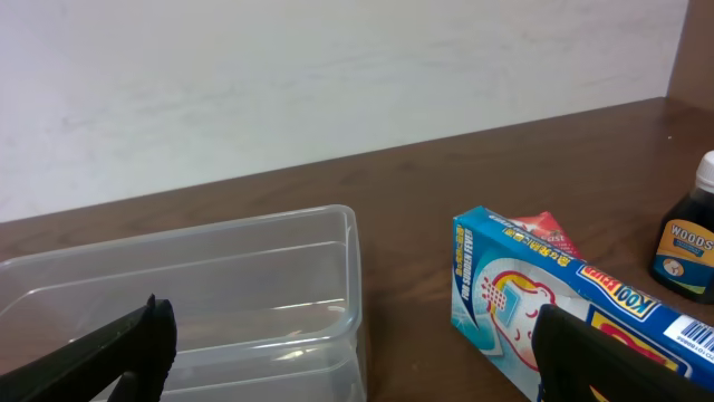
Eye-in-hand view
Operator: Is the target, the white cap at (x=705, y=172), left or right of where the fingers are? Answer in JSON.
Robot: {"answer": "right"}
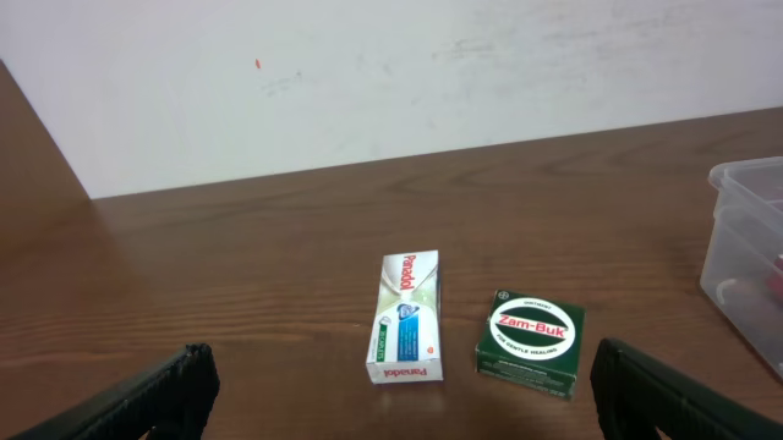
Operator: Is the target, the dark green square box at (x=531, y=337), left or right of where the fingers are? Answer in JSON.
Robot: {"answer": "right"}
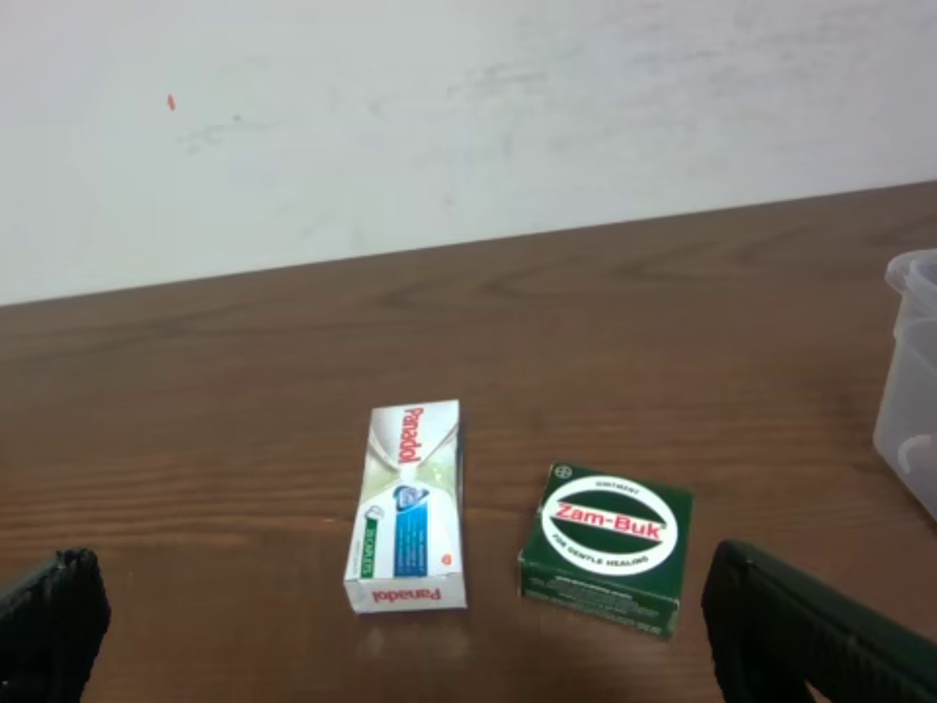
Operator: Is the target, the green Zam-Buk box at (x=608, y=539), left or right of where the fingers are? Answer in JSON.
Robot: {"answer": "right"}
